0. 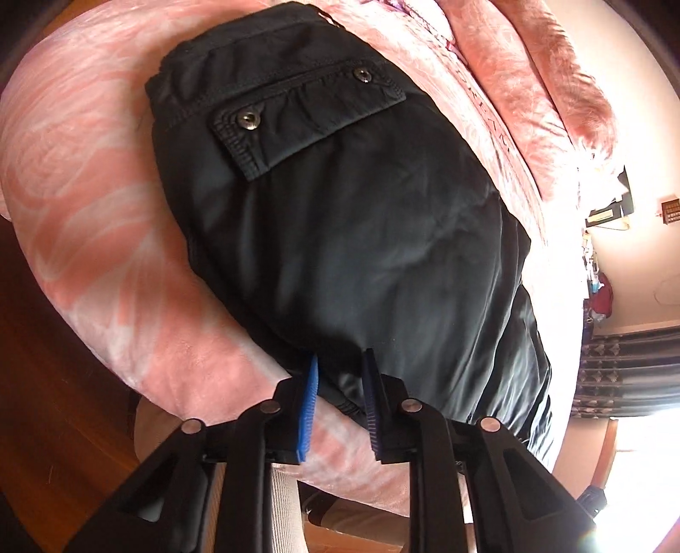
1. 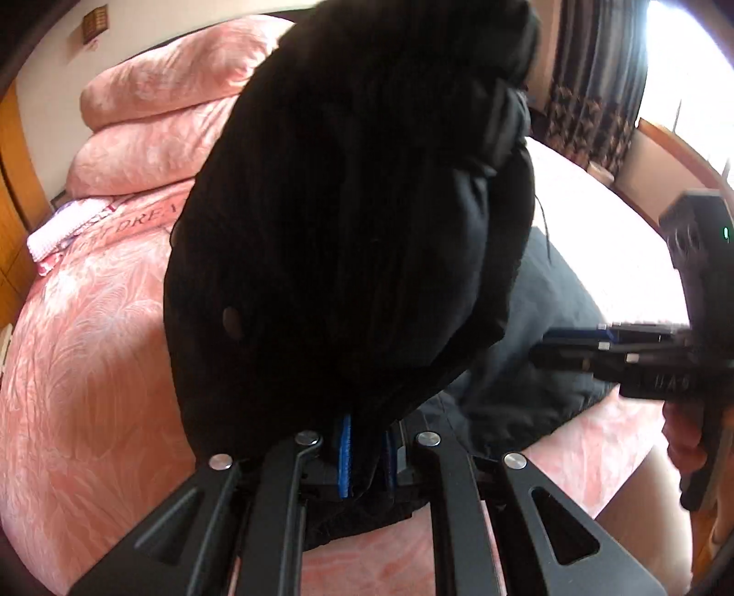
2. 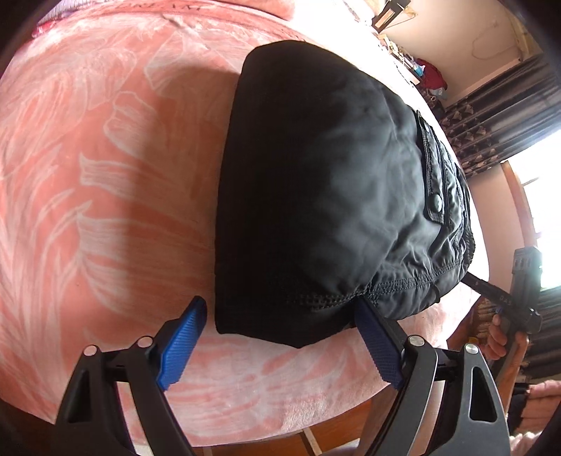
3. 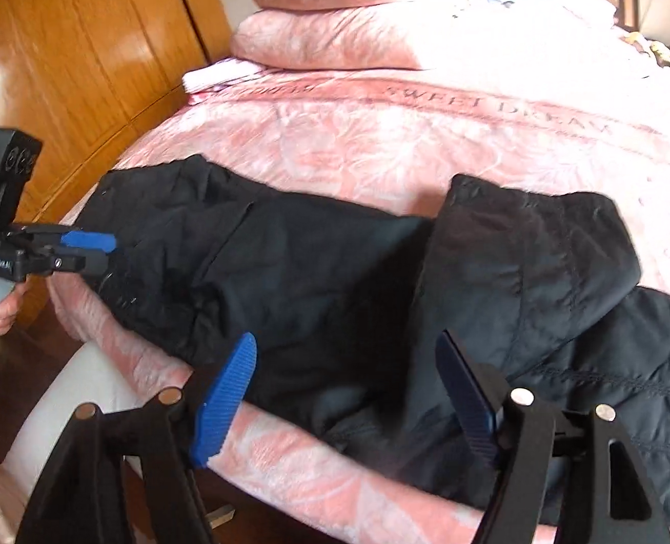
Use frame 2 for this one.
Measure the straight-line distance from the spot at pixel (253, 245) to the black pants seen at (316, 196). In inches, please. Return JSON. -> {"answer_in": 1.6}
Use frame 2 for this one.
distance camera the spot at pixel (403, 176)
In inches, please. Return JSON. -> {"answer_in": 5.5}
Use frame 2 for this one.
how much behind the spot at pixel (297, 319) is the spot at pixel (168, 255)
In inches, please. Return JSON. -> {"answer_in": 0.8}
